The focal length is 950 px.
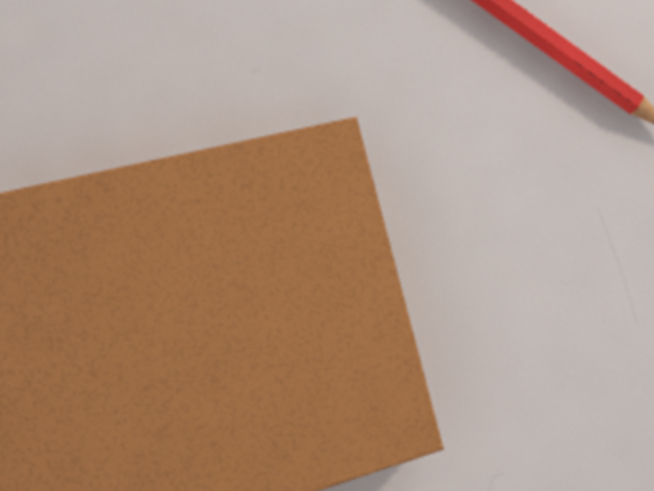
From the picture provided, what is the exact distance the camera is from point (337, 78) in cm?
28.5

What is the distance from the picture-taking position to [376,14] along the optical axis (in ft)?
0.95

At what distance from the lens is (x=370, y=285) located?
0.26 m

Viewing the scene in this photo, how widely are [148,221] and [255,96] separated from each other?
5.4cm

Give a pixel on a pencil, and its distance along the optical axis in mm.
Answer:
(544, 37), 290 mm

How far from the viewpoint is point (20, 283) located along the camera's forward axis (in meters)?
0.24

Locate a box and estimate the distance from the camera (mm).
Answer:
(94, 369), 244 mm

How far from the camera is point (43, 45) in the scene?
0.27m

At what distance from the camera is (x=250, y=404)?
0.25 metres

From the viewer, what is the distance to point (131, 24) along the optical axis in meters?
0.28

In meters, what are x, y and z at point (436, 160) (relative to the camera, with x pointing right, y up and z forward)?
(0.034, 0.026, 0.289)

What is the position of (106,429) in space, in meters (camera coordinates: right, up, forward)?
(-0.055, -0.046, 0.243)

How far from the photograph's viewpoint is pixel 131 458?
24.4cm
